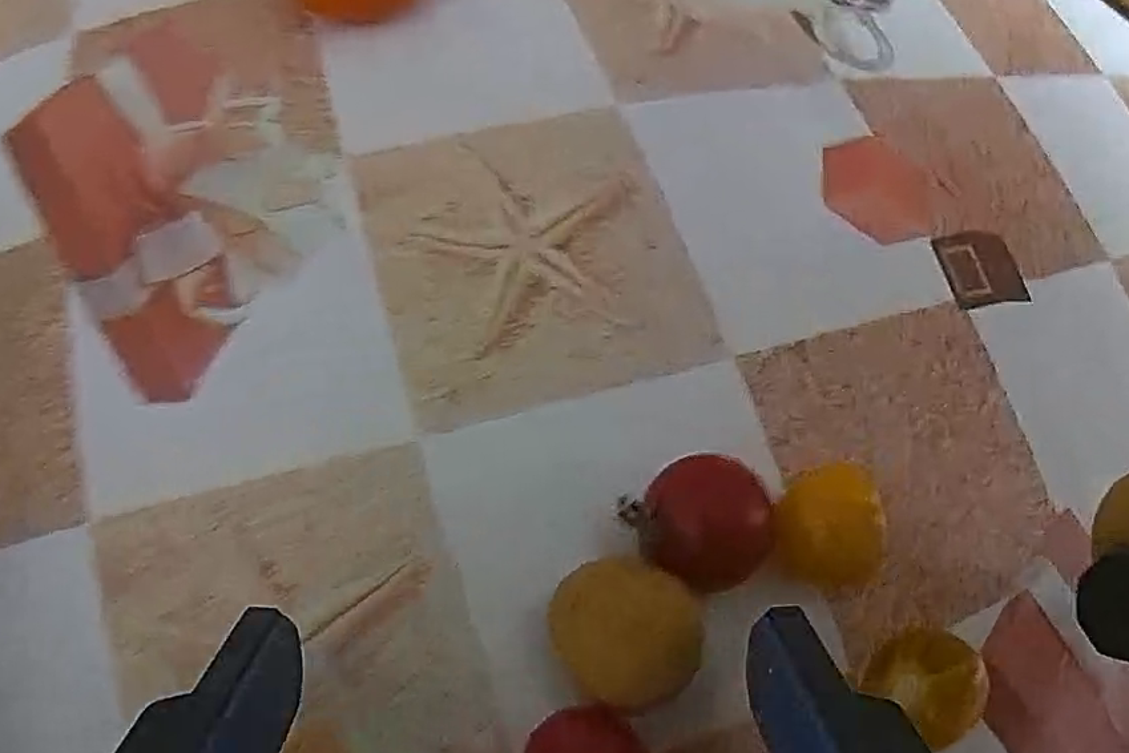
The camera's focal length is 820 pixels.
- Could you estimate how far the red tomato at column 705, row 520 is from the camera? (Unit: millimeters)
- 132 millimeters
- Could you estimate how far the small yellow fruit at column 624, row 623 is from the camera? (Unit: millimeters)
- 124 millimeters
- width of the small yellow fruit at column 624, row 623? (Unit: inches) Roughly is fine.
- 1 inch
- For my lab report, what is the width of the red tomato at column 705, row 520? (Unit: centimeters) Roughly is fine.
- 2 centimeters
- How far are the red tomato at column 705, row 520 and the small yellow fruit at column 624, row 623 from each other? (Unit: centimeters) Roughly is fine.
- 2 centimeters
